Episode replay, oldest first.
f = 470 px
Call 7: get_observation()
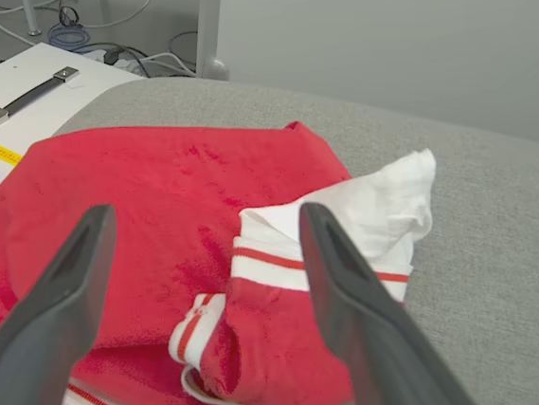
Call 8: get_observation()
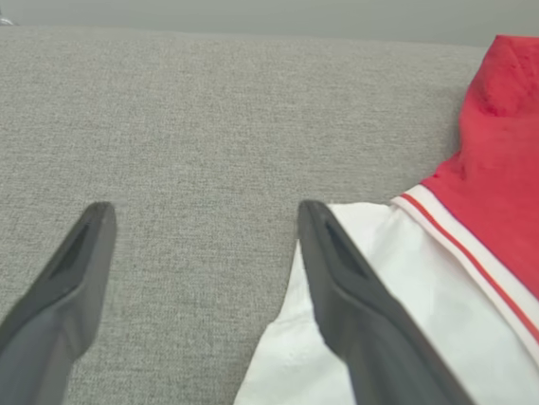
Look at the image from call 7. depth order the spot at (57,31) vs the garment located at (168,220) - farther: The spot at (57,31)
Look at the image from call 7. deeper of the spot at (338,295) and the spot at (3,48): The spot at (3,48)
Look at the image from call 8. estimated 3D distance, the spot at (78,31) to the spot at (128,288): 272 mm
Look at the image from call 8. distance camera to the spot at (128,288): 194 mm
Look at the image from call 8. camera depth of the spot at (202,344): 184 mm
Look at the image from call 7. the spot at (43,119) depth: 637 mm
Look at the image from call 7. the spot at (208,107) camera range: 385 mm
